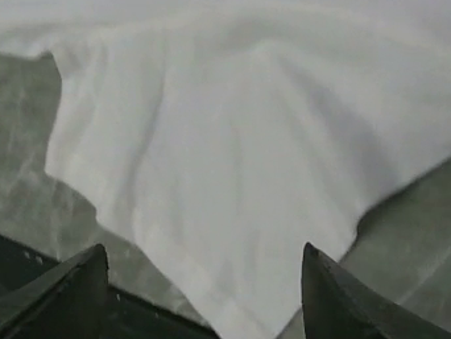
Prompt: Please say whether the white cloth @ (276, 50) lies to the right of the robot's hand. (Y/N)
Response: Y.

Prompt: Along the line the hand is pointing, how far ahead of the fingertips does the white cloth lie?
Response: 126 mm.

